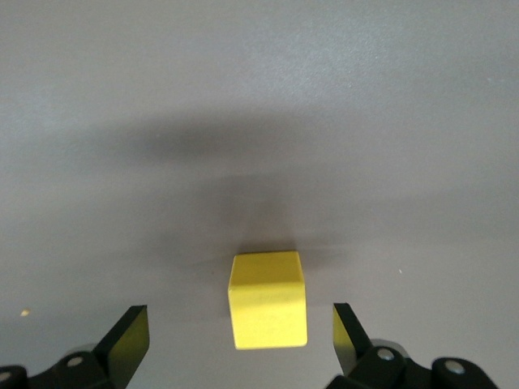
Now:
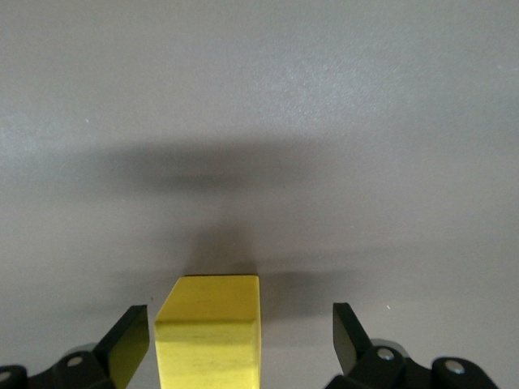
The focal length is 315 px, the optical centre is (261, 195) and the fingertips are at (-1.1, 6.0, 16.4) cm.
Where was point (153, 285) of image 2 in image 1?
[213, 263]
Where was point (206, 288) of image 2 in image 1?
[259, 262]
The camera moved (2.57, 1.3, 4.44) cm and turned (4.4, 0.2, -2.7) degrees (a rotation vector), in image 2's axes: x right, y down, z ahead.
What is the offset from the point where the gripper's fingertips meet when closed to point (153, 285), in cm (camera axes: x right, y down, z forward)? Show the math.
Same point in image 1: (213, 263)
Lens distortion: small
Without the rotation = (213, 263) rotated by (-4.4, -0.2, 2.7) degrees = (207, 286)
Shift in x = 207 - 153 = 54 px
Pixels from centre = 207 - 261 = -54 px
Depth = (focal length * move right - pixels from centre * move ahead) / shift = (315 * 2.57 - (-54) * 4.44) / 54 = (809.55 - (-239.76)) / 54 = 1049.31 / 54 = 19.4 cm
Right of the camera = (x - centre x) * depth / focal length = (153 - 261) * 19.4 / 315 = -6.7 cm
Down from the camera = (y - centre y) * depth / focal length = (285 - 195) * 19.4 / 315 = 5.5 cm
From the fingertips = (right, down, depth) - fingertips = (-6.7, 5.5, 19.4) - (-1.1, 6.0, 16.4) = (-5.6, -0.5, 3.0) cm
Is that point where the fingertips would close? no
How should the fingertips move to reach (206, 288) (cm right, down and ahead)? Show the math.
Same point in image 1: (259, 262)
Lens distortion: small
Without the rotation = (259, 262) rotated by (-4.4, -0.2, 2.7) degrees = (254, 288)
Shift in x = 254 - 206 = 48 px
Pixels from centre = 254 - 261 = -7 px
Depth = (focal length * move right - pixels from centre * move ahead) / shift = (315 * 2.57 - (-7) * 4.44) / 48 = (809.55 - (-31.08)) / 48 = 840.63 / 48 = 17.5 cm
Right of the camera = (x - centre x) * depth / focal length = (206 - 261) * 17.5 / 315 = -3.1 cm
Down from the camera = (y - centre y) * depth / focal length = (288 - 195) * 17.5 / 315 = 5.2 cm
From the fingertips = (right, down, depth) - fingertips = (-3.1, 5.2, 17.5) - (-1.1, 6.0, 16.4) = (-2.0, -0.8, 1.1) cm
Is that point where the fingertips would close? maybe
